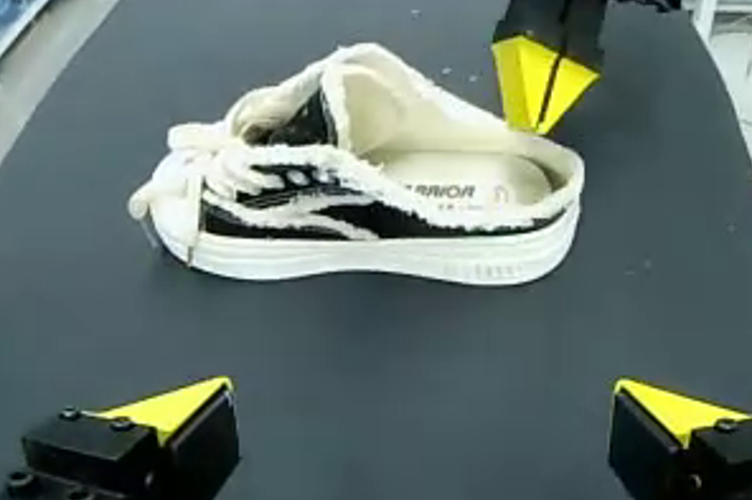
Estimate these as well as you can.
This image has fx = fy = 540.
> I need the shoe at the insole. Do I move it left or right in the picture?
right
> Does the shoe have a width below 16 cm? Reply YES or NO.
YES
